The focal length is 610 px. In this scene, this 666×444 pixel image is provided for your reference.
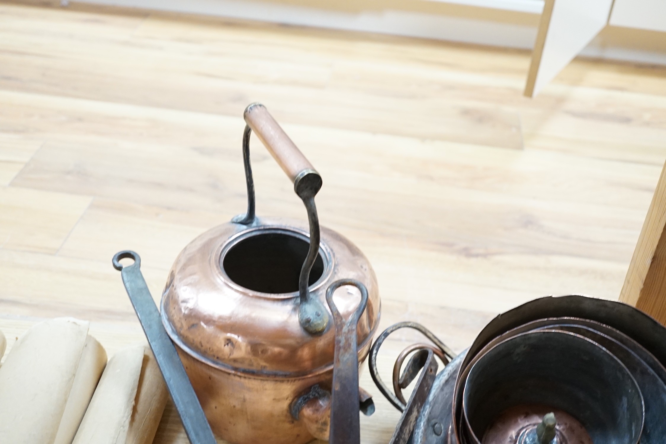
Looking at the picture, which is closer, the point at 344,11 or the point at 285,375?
the point at 285,375

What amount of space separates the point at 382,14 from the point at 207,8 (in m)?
0.50

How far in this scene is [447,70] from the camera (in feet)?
5.20

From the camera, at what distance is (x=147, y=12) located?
1.75 m

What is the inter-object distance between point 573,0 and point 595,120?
290 millimetres

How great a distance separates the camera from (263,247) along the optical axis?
650mm

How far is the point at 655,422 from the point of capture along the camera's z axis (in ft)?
1.53

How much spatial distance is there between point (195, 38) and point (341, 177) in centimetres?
71

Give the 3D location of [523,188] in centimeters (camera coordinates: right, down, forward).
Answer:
(37, -6, 120)

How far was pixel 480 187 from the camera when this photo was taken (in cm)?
119

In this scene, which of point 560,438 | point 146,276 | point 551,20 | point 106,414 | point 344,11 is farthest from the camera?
point 344,11

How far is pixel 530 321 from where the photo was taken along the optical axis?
0.52 metres

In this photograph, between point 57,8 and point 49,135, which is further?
point 57,8

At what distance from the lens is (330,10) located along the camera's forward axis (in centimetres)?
175

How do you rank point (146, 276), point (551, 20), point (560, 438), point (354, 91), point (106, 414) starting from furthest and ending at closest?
1. point (354, 91)
2. point (551, 20)
3. point (146, 276)
4. point (106, 414)
5. point (560, 438)

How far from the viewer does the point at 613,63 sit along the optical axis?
1682 mm

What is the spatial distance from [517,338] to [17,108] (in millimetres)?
1185

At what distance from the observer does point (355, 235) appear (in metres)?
1.06

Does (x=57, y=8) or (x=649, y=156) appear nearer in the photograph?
(x=649, y=156)

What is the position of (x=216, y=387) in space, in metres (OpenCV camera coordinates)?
(-0.11, 0.15, 0.57)

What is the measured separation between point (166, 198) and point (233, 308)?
2.02ft

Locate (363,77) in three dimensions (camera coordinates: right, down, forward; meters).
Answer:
(0.08, -0.36, 1.53)

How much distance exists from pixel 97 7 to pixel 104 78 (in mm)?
452
